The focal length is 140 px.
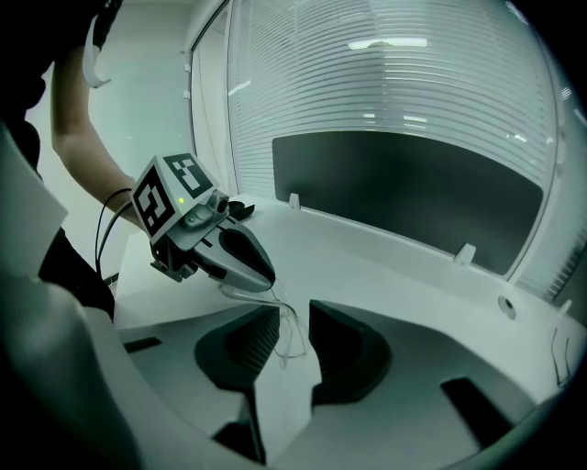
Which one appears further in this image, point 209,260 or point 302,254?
point 302,254

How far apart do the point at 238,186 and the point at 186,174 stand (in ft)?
2.157

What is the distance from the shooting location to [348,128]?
31.2cm

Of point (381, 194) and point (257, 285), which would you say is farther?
point (381, 194)

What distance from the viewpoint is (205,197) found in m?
0.140

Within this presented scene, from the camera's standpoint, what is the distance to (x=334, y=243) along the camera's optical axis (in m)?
0.306

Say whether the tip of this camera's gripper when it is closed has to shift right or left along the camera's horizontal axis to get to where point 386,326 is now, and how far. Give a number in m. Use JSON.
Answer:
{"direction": "right", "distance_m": 0.050}

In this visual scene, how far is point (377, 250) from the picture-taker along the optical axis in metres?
0.280

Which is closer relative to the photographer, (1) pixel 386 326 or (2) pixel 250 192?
(1) pixel 386 326

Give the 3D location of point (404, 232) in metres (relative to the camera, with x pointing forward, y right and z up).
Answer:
(0.290, 0.269, 0.001)

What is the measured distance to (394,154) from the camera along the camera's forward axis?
0.235m

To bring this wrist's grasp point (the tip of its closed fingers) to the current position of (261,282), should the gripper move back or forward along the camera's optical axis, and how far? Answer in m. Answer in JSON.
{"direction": "forward", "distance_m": 0.053}

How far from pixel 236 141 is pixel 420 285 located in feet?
2.808

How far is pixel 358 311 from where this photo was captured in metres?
0.073

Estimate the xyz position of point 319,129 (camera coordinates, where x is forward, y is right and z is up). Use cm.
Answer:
(35.8, 7.5, 31.1)

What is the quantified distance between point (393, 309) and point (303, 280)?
0.482 ft

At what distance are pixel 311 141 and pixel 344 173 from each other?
0.130m

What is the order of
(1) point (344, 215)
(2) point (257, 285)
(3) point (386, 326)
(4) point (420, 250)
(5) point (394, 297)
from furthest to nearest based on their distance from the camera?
(1) point (344, 215) → (4) point (420, 250) → (5) point (394, 297) → (2) point (257, 285) → (3) point (386, 326)

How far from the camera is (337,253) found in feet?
0.913

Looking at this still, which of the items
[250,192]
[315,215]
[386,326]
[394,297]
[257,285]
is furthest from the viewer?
[250,192]

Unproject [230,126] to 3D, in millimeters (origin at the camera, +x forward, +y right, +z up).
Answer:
(563, -325, 543)

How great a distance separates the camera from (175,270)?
0.128 meters

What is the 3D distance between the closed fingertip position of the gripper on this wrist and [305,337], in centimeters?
8.5

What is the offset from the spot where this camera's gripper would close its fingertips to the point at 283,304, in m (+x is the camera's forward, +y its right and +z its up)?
(0.079, -0.009, -0.049)

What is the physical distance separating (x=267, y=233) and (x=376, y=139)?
343 mm

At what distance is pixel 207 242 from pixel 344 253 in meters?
0.244

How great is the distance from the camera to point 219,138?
1.267 meters
